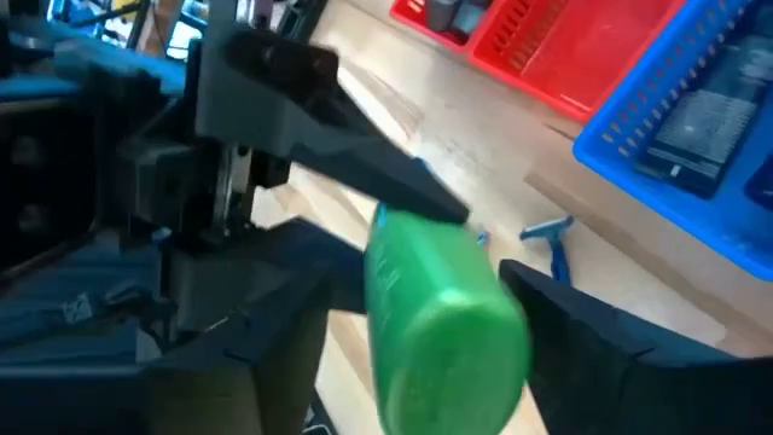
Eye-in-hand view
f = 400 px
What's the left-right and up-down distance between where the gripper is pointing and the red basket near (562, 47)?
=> Translate 4.9 in to the right and 2.8 in up.
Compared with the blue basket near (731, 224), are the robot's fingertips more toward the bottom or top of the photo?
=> The robot's fingertips are nearer the bottom of the photo than the blue basket near (731, 224).
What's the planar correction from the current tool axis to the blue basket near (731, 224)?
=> The sideways and vertical offset from the gripper's axis to the blue basket near (731, 224) is 7.2 in to the right and 1.0 in down.
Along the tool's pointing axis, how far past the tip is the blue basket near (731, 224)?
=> About 4.2 in along the axis.
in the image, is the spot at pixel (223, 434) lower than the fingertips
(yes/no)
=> Yes.
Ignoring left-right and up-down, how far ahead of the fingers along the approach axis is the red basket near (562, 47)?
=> Close to 9.1 in.
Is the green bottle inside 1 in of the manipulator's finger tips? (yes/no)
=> no
